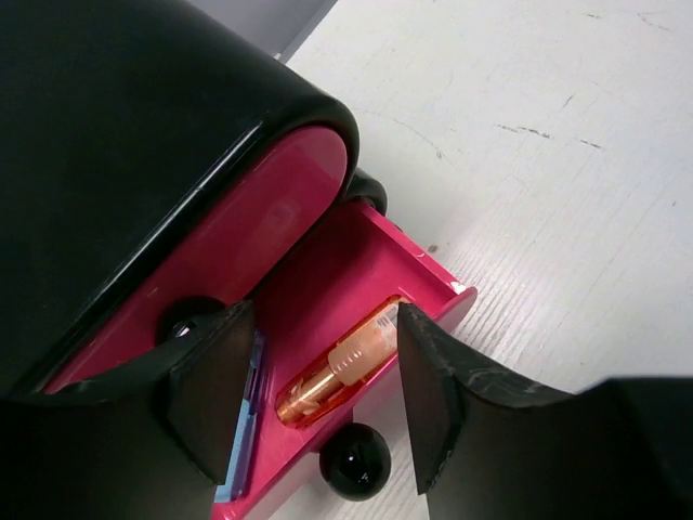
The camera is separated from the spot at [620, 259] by 257 millimeters.
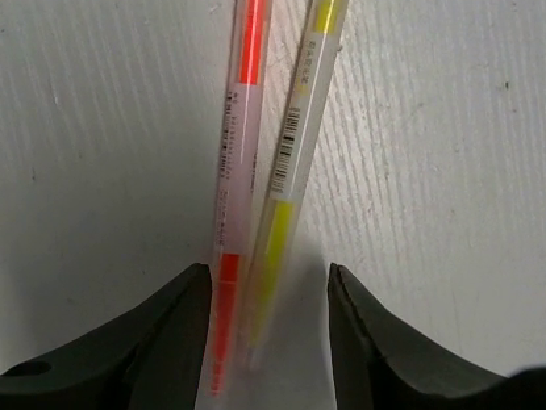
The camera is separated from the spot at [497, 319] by 166 millimeters.
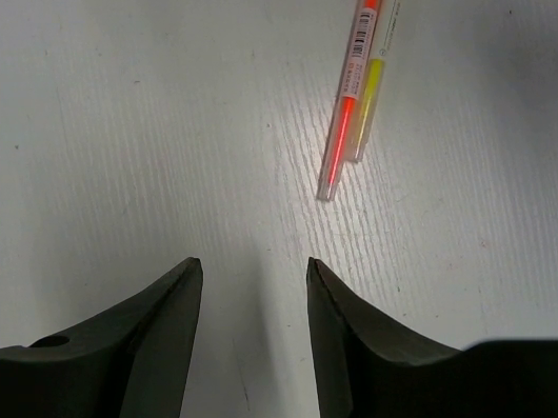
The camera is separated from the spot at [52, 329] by 204 millimeters.
